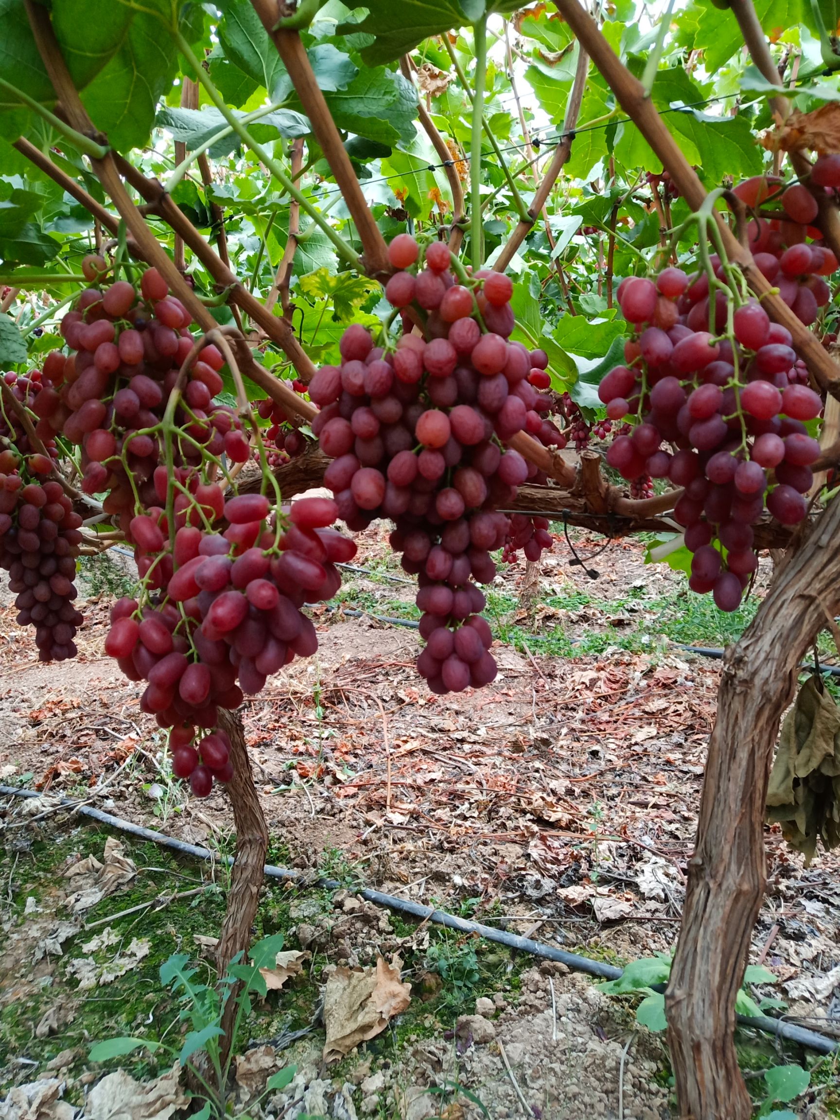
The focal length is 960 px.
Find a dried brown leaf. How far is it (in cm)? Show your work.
Pixel: (362, 1005)
Endpoints: (324, 1058), (401, 961)
Apparent size = sqrt((401 - 324)^2 + (1058 - 961)^2) = 124 px
Physical size ≈ 12.5 cm
Depth = focal length * physical size / apparent size = 960 * 12.5 / 124 = 96.8 cm
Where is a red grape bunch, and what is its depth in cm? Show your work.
Pixel: (437, 443)
Endpoints: (430, 244), (447, 691)
Apparent size = sqrt((447 - 430)^2 + (691 - 244)^2) = 447 px
Physical size ≈ 23.5 cm
Depth = focal length * physical size / apparent size = 960 * 23.5 / 447 = 50.5 cm
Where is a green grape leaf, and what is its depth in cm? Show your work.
Pixel: (216, 122)
Endpoints: (157, 122), (310, 129)
Apparent size = sqrt((310 - 157)^2 + (129 - 122)^2) = 153 px
Physical size ≈ 11.8 cm
Depth = focal length * physical size / apparent size = 960 * 11.8 / 153 = 74.0 cm
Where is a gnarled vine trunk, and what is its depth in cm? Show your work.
Pixel: (243, 863)
Endpoints: (223, 1064), (240, 715)
Apparent size = sqrt((240 - 223)^2 + (1064 - 715)^2) = 349 px
Physical size ≈ 36.1 cm
Depth = focal length * physical size / apparent size = 960 * 36.1 / 349 = 99.3 cm
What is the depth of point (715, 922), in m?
0.578
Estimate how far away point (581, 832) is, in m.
1.287
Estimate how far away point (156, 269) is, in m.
0.578
